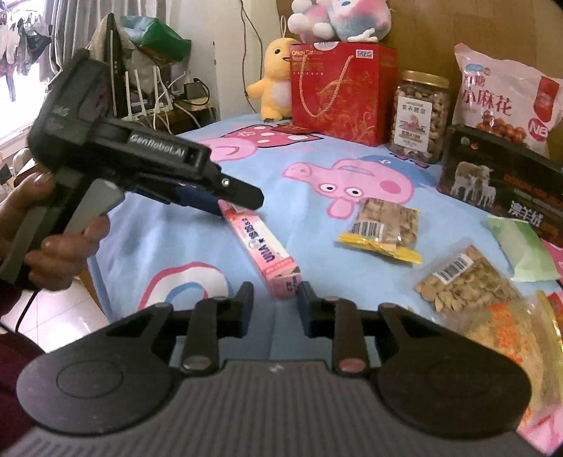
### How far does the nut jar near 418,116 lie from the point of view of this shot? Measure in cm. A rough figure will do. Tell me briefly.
Around 35 cm.

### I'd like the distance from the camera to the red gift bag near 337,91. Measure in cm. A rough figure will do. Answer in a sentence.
The depth is 41 cm.

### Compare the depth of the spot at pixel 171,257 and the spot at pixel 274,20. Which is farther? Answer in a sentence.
My answer is the spot at pixel 274,20.

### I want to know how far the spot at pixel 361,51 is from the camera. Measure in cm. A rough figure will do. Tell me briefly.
Estimated at 36 cm.

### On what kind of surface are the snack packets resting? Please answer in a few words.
A table with a patterned blue tablecloth

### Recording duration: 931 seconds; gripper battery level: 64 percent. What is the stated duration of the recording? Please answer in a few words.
931 seconds

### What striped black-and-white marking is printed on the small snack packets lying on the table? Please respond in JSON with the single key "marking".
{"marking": "barcode"}

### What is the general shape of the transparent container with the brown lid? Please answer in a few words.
Roughly cylindrical

